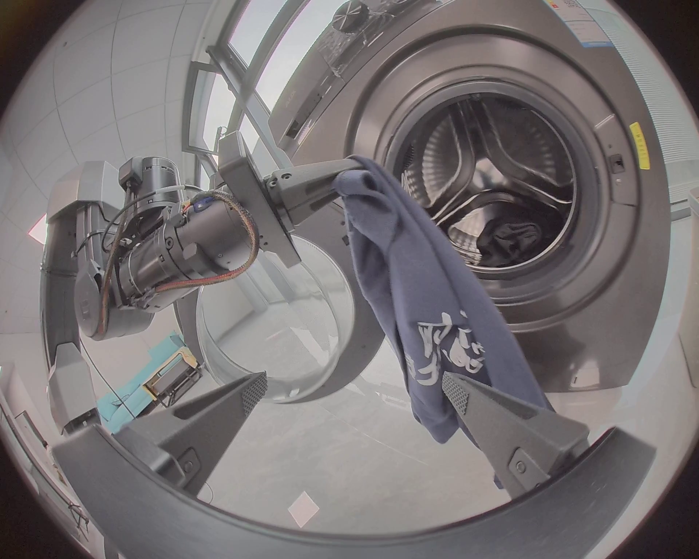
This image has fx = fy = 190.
<question>Work out how far pixel 196,168 is from the navy garment near 416,292. Use m.</question>
<answer>3.837 metres</answer>
<question>If I'm looking through this camera, how far away is the navy garment near 416,292 in m?</question>
<answer>0.132 metres</answer>
<question>What depth would a depth sensor at the camera report for pixel 196,168 in m?</question>
<answer>2.303 metres</answer>
<question>Distance from camera: which is greater, pixel 513,280 or pixel 452,173?</question>
<answer>pixel 452,173</answer>
<question>Between pixel 302,207 and pixel 329,217, what's closest to the camera?</question>
<answer>pixel 302,207</answer>
<question>Along the viewing direction, how far away is pixel 204,297 in m?</question>
<answer>0.293 metres</answer>
<question>I'd like the distance from the camera to pixel 387,207. Use m.</question>
<answer>0.121 metres</answer>
<question>What distance is there between pixel 513,280 and pixel 302,207 in m?</question>
<answer>0.343 metres</answer>
